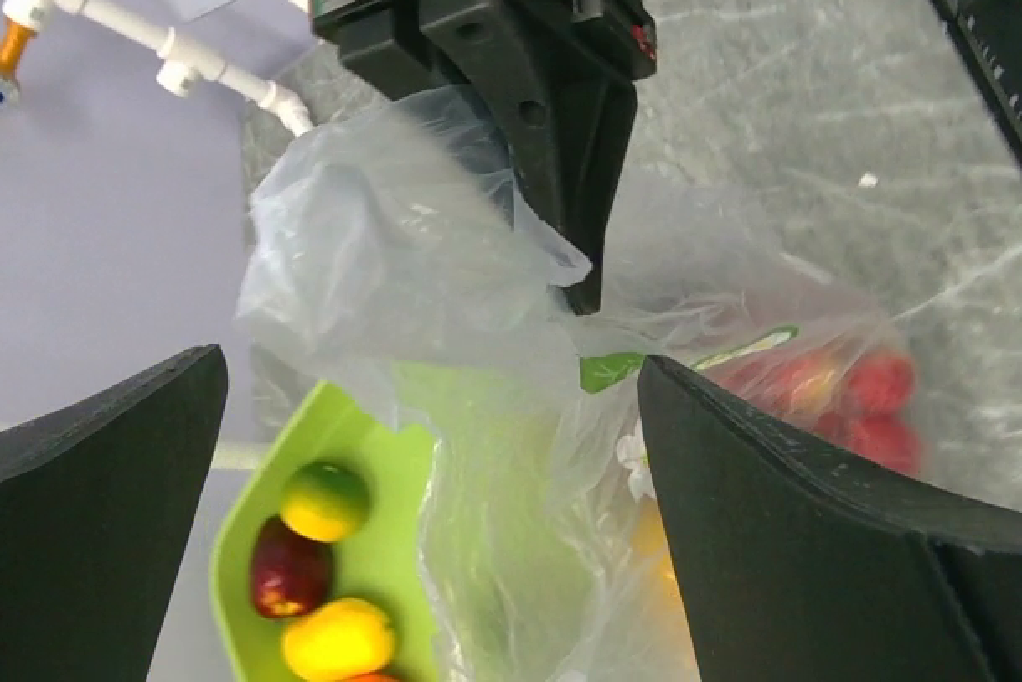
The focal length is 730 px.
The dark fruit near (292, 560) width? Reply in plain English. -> In reality, the dark fruit near (292, 560) is 2.8 inches wide.
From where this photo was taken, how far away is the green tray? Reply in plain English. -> The green tray sits 26.1 inches from the camera.
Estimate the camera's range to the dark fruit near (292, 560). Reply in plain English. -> Along the camera's viewing axis, the dark fruit near (292, 560) is 25.0 inches out.
